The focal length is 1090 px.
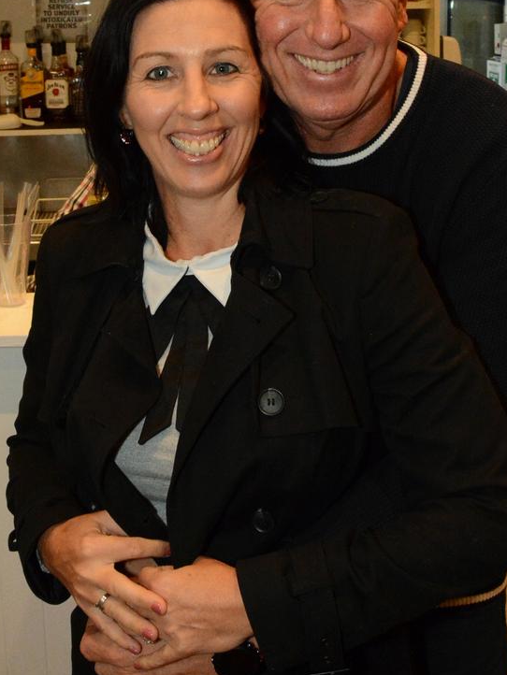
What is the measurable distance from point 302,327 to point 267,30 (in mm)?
363

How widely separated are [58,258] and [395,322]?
43 centimetres

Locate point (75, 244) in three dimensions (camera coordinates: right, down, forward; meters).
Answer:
(-0.21, -0.11, 1.30)

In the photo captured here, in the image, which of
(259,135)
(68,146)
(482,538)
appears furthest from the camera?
(68,146)

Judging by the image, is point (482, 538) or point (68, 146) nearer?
point (482, 538)

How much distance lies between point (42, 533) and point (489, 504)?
51cm

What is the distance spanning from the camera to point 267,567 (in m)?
1.11

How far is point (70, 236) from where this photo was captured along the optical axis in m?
1.31

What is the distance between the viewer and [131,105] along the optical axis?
47.5 inches

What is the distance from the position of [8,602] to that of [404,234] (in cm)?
121

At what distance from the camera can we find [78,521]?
1244mm

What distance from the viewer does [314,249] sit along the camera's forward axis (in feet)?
3.80

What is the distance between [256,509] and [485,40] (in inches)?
248

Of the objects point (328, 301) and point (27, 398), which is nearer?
point (328, 301)

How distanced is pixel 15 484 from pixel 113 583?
24 cm

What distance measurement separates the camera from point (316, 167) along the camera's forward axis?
139cm

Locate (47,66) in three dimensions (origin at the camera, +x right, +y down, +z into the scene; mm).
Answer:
(-834, -1094, 4393)

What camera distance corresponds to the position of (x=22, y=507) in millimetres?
1307

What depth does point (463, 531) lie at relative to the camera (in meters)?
1.08

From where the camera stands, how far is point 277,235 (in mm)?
1167

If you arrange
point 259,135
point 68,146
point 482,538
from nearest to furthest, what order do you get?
point 482,538 < point 259,135 < point 68,146

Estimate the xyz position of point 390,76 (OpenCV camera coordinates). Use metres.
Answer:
(0.18, -0.34, 1.38)
